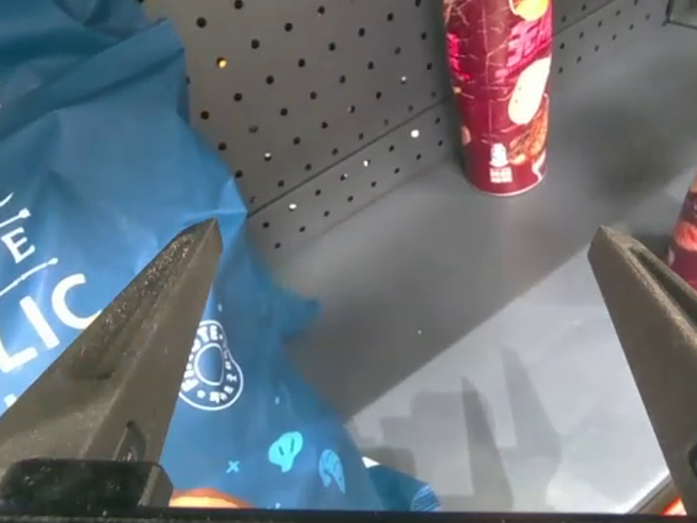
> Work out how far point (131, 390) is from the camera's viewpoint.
around 8.1 centimeters
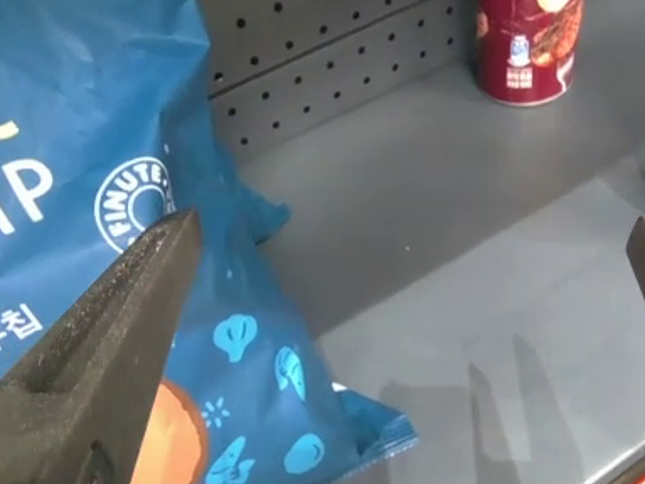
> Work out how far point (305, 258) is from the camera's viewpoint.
around 33.0 centimeters
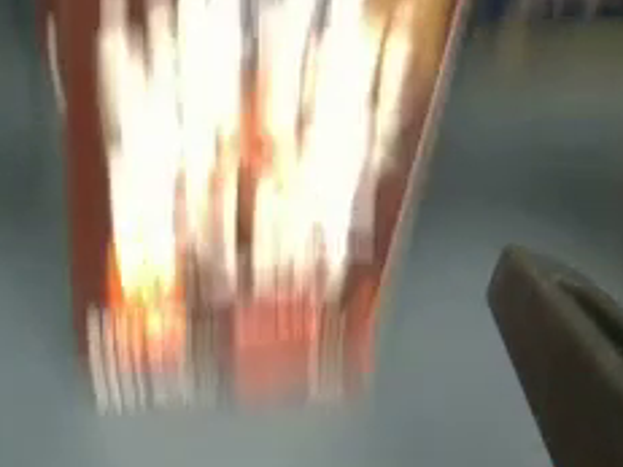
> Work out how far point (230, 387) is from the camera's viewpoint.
around 27.1 centimeters
